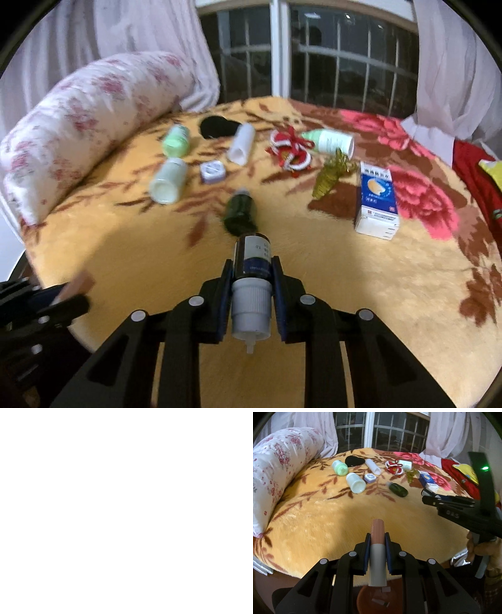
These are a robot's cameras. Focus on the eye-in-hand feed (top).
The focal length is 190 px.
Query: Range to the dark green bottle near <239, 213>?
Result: Looking through the camera, the dark green bottle near <239, 213> is about 19.1 cm away.
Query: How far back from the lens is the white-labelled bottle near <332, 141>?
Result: The camera sees the white-labelled bottle near <332, 141> at a depth of 29.3 cm.
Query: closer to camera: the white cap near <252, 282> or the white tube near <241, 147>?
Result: Of the white cap near <252, 282> and the white tube near <241, 147>, the one in front from the camera's view is the white cap.
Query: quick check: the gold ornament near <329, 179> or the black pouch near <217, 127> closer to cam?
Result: Of the black pouch near <217, 127> and the gold ornament near <329, 179>, the one nearer the lens is the gold ornament.
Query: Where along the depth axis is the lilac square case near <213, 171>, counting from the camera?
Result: The range from the camera to the lilac square case near <213, 171> is 26.9 cm.
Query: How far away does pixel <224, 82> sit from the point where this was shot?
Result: Measured from the camera, pixel <224, 82> is 64.1 cm away.
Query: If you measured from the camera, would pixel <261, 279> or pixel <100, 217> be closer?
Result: Of pixel <100, 217> and pixel <261, 279>, the one nearer the lens is pixel <261, 279>.
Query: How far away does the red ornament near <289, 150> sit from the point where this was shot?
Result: Judging by eye, the red ornament near <289, 150> is 26.5 cm from the camera.
